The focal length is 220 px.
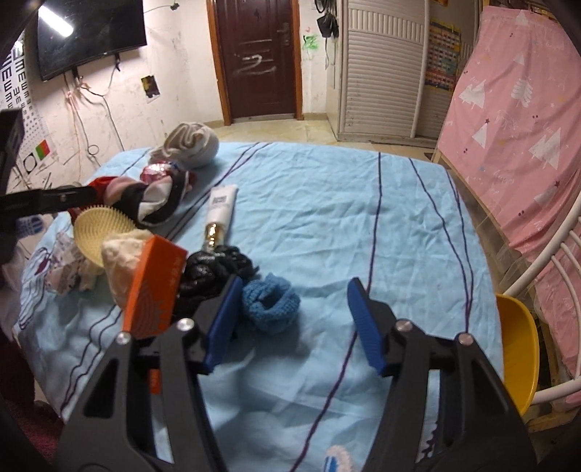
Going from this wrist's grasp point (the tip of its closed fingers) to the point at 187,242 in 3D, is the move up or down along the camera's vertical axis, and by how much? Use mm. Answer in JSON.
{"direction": "up", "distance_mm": 25}

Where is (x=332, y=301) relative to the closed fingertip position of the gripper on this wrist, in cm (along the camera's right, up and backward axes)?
(2.4, -1.0, -0.8)

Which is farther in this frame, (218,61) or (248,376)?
(218,61)

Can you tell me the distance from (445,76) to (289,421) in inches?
94.60

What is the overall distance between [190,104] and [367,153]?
2.428 m

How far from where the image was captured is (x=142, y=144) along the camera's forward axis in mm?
1267

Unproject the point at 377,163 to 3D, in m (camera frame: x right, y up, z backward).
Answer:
(0.097, 0.077, -0.244)

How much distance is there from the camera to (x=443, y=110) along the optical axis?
5.220 ft

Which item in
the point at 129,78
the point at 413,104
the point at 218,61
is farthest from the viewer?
the point at 218,61

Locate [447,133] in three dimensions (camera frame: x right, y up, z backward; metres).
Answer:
(1.063, 0.665, -1.181)

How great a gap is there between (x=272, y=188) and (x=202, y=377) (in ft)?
0.579

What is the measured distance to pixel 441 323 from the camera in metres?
0.118

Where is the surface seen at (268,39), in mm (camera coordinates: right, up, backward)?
(-260, 1934, -1658)

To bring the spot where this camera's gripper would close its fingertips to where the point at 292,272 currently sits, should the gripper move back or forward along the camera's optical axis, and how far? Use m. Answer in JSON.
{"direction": "forward", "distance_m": 0.024}

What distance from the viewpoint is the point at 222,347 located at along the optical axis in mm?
78

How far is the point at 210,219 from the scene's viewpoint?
0.175 meters

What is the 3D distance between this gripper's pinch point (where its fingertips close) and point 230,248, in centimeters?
5.2

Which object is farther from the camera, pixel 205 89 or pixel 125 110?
pixel 205 89

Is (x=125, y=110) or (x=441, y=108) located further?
(x=441, y=108)

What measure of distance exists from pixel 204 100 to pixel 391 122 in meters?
1.994

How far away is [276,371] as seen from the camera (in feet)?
0.349

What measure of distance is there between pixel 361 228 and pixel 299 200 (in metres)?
0.062

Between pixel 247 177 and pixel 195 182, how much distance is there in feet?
0.202

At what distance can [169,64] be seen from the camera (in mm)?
1386

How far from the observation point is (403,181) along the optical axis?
221 millimetres

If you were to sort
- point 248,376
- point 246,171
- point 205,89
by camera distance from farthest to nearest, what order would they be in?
point 205,89 > point 246,171 > point 248,376

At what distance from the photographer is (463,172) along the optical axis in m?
1.093
